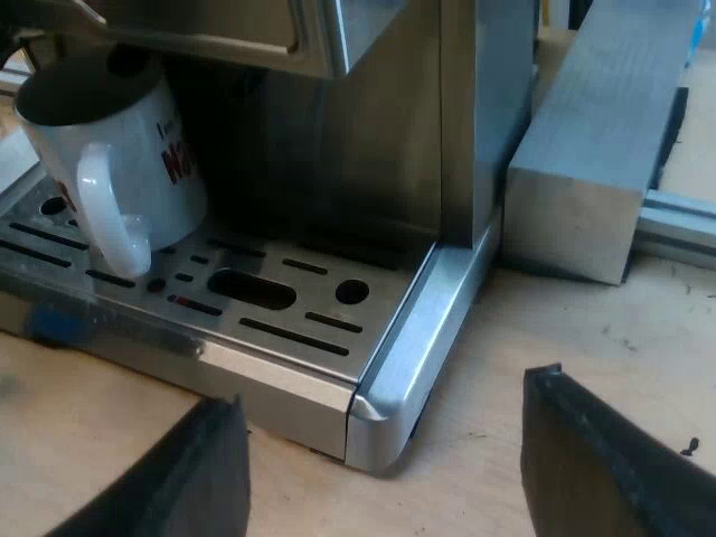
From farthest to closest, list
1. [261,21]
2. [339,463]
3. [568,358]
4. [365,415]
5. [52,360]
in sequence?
[52,360], [568,358], [339,463], [365,415], [261,21]

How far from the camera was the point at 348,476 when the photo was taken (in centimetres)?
36.9

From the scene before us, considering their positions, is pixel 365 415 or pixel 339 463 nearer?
pixel 365 415

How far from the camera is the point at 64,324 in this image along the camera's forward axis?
0.41m

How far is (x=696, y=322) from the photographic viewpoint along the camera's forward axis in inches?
16.24

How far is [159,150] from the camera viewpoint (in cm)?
37.8

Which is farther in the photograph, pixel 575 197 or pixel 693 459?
pixel 575 197

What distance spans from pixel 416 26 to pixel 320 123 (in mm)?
86

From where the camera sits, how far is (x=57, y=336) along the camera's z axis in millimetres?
420

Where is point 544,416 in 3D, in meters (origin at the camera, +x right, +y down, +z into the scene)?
(0.028, 0.022, 0.110)

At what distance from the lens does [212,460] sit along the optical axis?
0.10 metres

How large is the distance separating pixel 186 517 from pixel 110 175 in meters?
0.28

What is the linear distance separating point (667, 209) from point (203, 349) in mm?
299

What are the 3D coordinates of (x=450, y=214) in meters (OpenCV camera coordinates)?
(0.046, -0.038, 0.387)

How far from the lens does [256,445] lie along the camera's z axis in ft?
1.27

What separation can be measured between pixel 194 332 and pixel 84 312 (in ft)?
0.24

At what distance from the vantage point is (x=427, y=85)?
0.33 m

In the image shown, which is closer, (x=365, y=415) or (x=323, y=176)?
(x=365, y=415)

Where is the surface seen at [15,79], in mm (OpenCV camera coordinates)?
(-325, -185, 633)

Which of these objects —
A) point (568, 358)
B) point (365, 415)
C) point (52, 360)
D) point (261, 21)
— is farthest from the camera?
point (52, 360)

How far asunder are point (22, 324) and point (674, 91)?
43.4 centimetres

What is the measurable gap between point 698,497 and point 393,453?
28.2 cm

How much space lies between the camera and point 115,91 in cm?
38.3
